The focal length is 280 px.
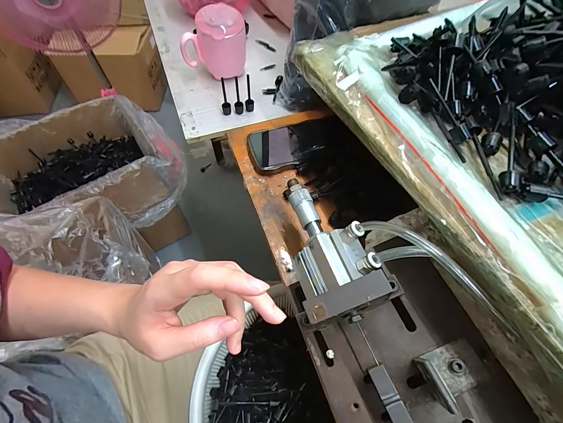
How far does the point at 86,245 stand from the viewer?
1.974 feet

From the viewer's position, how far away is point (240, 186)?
4.387ft

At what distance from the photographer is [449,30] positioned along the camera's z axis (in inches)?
10.71

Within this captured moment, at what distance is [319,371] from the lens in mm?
273

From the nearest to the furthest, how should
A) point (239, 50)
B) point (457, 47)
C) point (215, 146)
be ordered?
point (457, 47) < point (239, 50) < point (215, 146)

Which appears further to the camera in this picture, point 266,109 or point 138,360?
point 266,109

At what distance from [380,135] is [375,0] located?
0.675 ft

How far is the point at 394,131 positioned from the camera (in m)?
0.266

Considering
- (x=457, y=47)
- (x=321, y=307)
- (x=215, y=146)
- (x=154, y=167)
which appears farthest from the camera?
(x=215, y=146)

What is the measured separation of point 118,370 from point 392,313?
0.368 metres

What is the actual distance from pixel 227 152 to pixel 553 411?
131.6 cm

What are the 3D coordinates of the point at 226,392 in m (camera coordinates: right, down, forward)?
(-0.089, 0.287, 0.439)

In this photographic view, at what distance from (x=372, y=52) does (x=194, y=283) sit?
0.996ft

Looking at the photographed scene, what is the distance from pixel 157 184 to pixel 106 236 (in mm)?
254

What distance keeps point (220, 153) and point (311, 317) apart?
3.783ft

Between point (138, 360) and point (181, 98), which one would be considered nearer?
point (138, 360)

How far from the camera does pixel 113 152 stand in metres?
0.907

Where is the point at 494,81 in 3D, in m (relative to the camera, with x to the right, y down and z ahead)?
(0.190, -0.116, 0.263)

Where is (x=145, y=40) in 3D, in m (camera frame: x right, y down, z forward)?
(-0.644, -0.799, 1.330)

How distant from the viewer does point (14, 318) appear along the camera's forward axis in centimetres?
25.0

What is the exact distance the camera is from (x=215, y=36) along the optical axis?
0.449m

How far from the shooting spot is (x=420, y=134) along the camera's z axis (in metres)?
0.250

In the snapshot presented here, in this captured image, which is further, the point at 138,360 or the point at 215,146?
the point at 215,146
